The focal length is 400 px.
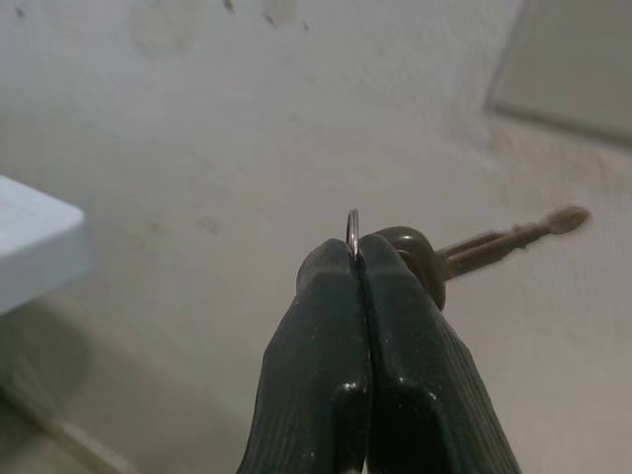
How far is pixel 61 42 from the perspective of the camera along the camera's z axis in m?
0.374

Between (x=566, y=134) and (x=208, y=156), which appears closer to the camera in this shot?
(x=566, y=134)

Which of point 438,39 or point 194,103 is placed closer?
point 438,39

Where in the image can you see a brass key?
(514,235)

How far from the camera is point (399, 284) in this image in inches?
2.81

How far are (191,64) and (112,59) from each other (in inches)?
3.72

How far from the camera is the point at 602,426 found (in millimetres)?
270

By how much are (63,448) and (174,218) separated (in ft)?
2.509

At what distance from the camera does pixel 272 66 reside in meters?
0.278

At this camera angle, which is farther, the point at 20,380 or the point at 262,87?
the point at 20,380

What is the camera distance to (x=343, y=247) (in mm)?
91

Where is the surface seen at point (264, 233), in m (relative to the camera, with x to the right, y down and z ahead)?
(-0.046, 0.000, 0.345)

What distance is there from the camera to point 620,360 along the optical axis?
0.247m

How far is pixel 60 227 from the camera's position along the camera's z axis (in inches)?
10.07

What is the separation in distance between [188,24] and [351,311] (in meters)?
0.306

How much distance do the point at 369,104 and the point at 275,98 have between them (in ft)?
0.240

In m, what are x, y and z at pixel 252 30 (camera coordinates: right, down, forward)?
(-0.045, -0.142, 0.275)

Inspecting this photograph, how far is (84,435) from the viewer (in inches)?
32.63

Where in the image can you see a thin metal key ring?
[352, 227]
